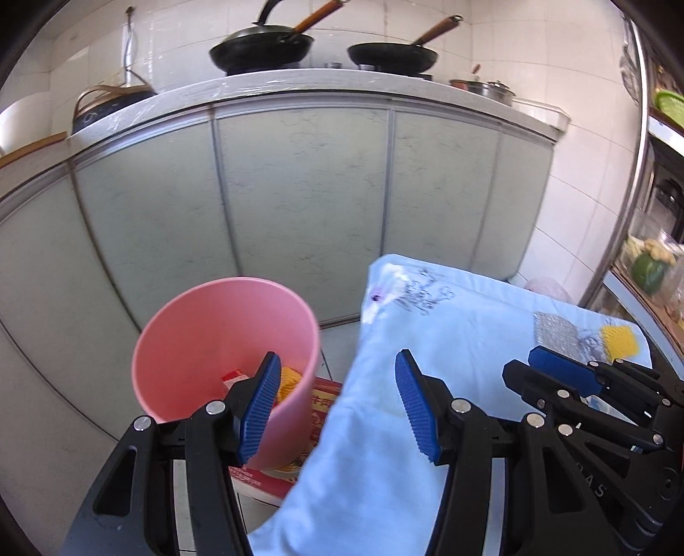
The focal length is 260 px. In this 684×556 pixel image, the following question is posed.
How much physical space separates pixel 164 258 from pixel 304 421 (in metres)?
0.531

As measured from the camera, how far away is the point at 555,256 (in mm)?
840

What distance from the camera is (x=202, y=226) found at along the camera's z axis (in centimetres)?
54.2

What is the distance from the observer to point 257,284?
0.339 meters

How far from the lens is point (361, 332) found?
1.101 ft

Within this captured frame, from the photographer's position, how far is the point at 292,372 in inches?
15.44

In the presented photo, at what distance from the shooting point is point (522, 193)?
2.561ft

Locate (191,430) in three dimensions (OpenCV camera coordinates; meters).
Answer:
(-0.044, 0.042, 0.062)

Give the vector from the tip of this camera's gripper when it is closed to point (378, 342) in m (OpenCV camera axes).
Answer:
(0.040, 0.019, 0.137)

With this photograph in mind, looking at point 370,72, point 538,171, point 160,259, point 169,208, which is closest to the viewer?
point 370,72

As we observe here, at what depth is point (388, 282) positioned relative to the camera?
1.151 ft

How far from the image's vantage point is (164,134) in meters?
0.384

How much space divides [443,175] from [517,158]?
0.349 meters

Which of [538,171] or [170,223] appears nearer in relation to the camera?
[170,223]

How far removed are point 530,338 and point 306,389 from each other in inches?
10.90

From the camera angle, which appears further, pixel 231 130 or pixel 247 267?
pixel 247 267

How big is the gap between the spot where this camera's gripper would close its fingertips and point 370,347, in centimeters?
14.0

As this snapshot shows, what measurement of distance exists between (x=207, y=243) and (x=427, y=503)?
639 mm

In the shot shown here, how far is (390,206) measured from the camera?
2.192 ft

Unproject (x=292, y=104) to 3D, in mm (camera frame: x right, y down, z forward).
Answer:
(-99, -384, 442)

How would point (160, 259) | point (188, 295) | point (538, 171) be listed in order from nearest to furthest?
1. point (188, 295)
2. point (160, 259)
3. point (538, 171)

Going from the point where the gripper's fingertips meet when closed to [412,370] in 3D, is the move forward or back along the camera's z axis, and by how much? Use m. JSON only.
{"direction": "back", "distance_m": 0.029}

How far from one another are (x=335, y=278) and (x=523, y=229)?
2.745 feet

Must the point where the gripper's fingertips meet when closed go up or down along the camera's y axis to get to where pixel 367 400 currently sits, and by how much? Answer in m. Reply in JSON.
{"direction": "down", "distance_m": 0.061}

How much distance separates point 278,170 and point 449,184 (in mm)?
479

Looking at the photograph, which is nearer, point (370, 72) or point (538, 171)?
point (370, 72)

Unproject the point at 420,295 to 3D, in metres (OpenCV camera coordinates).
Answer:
(0.105, 0.006, 0.334)
